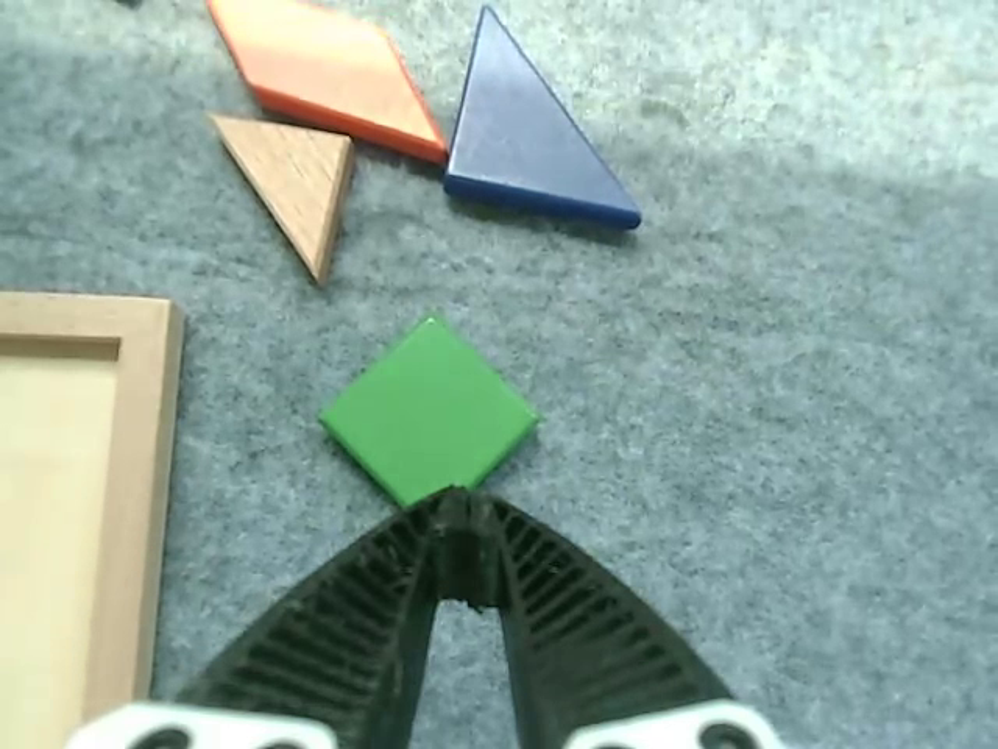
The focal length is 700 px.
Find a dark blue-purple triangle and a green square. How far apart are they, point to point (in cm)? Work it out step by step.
Dark blue-purple triangle: pixel (523, 141), depth: about 16.8 cm
Green square: pixel (429, 409), depth: about 15.7 cm
Offset across the image: about 6.7 cm
Depth offset = 16.8 - 15.7 = 1.1 cm
Total distance = sqrt(offset across the image^2 + depth offset^2) = sqrt(6.7^2 + 1.1^2) = 6.8 cm
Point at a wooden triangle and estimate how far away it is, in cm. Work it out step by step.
Position in the image: (298, 173)
Opposite edges: (262, 201), (351, 140)
Size in pixels = sqrt((351 - 262)^2 + (201 - 140)^2) = 108 px
Real size: about 2.5 cm
Depth = focal length * real size / size in pixels = 700 * 2.5 / 108 = 16.2 cm
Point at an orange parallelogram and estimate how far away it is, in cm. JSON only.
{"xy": [329, 70], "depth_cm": 16.9}
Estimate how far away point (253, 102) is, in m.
0.175
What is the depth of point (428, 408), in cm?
15.7
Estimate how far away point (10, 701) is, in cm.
14.8
